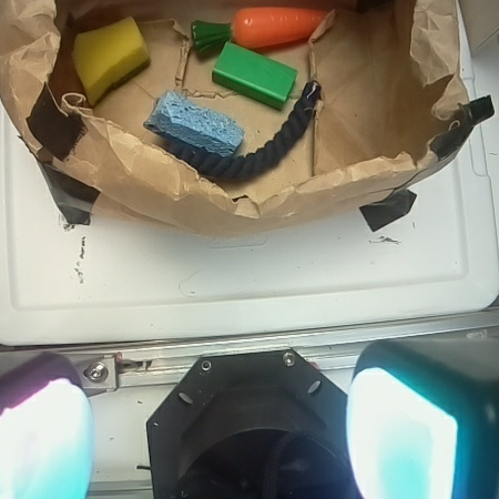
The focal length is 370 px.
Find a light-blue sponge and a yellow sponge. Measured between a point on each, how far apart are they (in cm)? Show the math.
Light-blue sponge: at (194, 125), depth ≈ 25.1 cm
Yellow sponge: at (110, 52), depth ≈ 26.4 cm
Offset across the image ≈ 8.7 cm
Depth offset = 26.4 − 25.1 = 1.3 cm
Total distance = √(offset across the image² + depth offset²) = √(8.7² + 1.3²) = 8.8 cm
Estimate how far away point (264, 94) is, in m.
0.28
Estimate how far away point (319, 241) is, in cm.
28.0
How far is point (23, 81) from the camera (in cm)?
17.3
